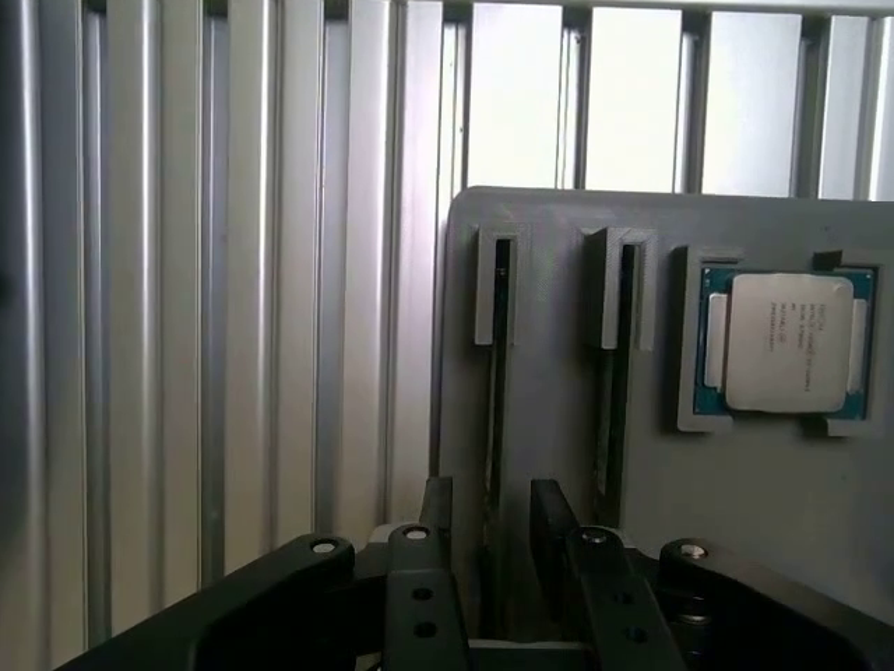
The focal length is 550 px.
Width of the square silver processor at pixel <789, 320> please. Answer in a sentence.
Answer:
Measured across, the square silver processor at pixel <789, 320> comes to 3.8 centimeters.
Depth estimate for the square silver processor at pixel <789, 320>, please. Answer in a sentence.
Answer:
The distance from the camera to the square silver processor at pixel <789, 320> is 16.5 centimeters.
